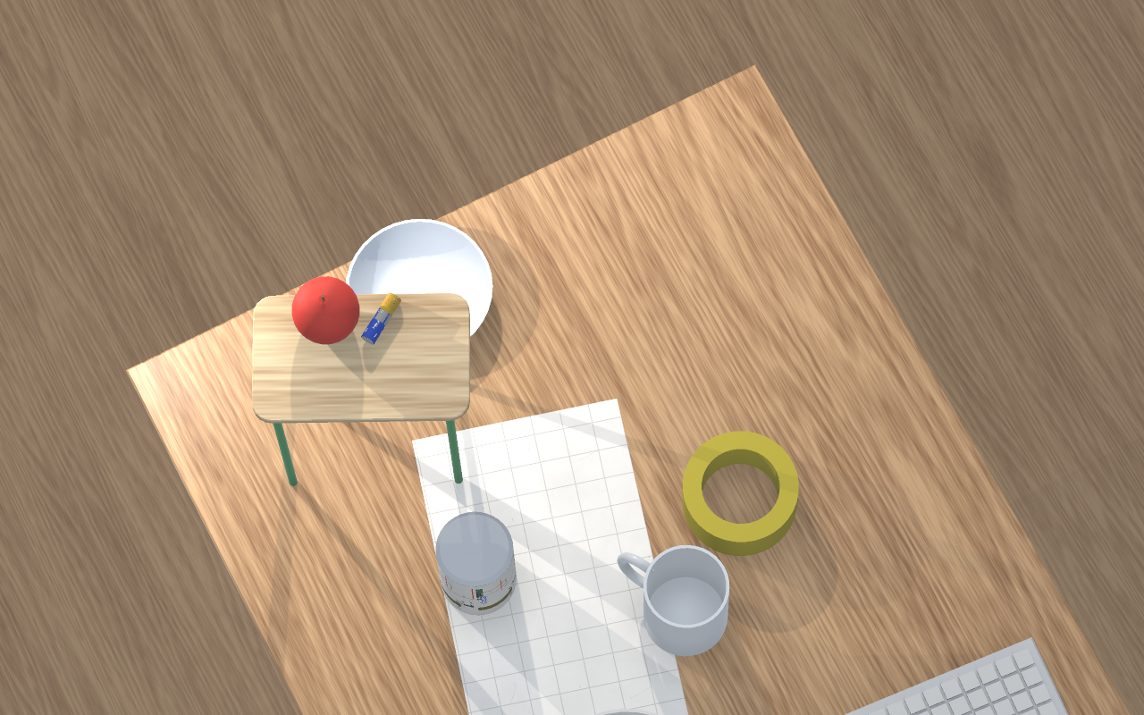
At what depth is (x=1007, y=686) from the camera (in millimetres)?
4028

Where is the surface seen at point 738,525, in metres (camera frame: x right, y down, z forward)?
(0.161, 0.162, 4.054)

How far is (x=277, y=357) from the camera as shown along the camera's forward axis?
3925mm

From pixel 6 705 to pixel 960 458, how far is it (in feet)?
4.690

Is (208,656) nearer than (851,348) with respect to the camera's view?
No

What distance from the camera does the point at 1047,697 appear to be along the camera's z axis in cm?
402.4

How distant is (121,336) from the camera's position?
203.90 inches

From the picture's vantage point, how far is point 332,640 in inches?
160.36

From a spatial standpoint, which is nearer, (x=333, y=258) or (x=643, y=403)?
(x=643, y=403)

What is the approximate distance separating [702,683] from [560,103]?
138.0cm

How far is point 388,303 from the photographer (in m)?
3.925

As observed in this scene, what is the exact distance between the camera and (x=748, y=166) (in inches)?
166.40

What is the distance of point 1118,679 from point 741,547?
1.086m

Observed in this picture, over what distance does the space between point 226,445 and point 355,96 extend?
1214mm

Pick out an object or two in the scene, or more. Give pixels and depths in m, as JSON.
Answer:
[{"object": "mug", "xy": [682, 598], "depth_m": 4.076}, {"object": "can", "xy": [476, 563], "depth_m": 3.981}]

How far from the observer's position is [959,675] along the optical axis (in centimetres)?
403.6

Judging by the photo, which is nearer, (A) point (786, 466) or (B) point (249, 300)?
(A) point (786, 466)

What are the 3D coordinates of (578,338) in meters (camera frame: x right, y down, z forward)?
(0.007, -0.019, 4.170)
